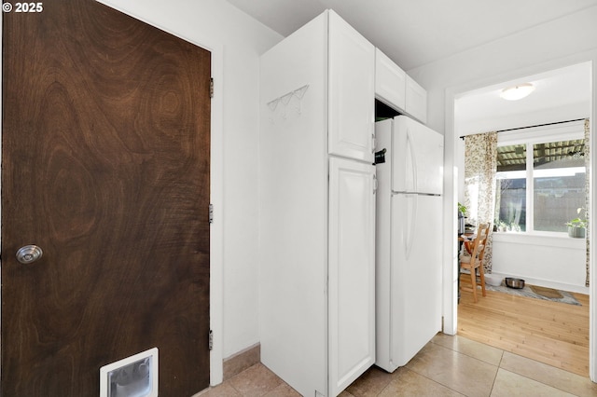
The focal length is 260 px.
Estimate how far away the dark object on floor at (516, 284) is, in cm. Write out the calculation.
Edge pixels: (504, 282), (525, 284)
Physical size ≈ 30.0 cm
Size in the image = √((525 − 504)² + (284 − 282)²) = 21 px
Distance = focal length × physical size / size in the image = 260 × 30.0 / 21 = 371.4 cm
